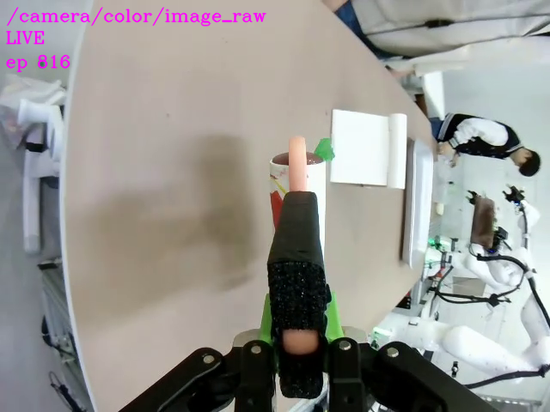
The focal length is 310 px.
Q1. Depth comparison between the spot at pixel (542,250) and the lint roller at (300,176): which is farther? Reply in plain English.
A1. Comparing how far the spot at pixel (542,250) and the lint roller at (300,176) are from the camera, the farther is the spot at pixel (542,250).

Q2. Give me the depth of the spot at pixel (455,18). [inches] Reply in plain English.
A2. The photo places the spot at pixel (455,18) at a depth of 18.8 inches.

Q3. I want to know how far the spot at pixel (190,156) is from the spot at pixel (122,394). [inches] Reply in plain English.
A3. Straight-line distance, the spot at pixel (190,156) to the spot at pixel (122,394): 7.9 inches.

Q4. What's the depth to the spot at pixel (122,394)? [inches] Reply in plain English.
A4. The photo places the spot at pixel (122,394) at a depth of 7.8 inches.

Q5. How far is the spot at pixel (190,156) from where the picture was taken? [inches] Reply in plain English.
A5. As far as I can tell, the spot at pixel (190,156) is 9.5 inches from the camera.

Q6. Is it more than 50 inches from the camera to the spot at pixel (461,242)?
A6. yes

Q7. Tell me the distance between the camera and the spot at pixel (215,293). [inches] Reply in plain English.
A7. The spot at pixel (215,293) has a depth from the camera of 10.8 inches.

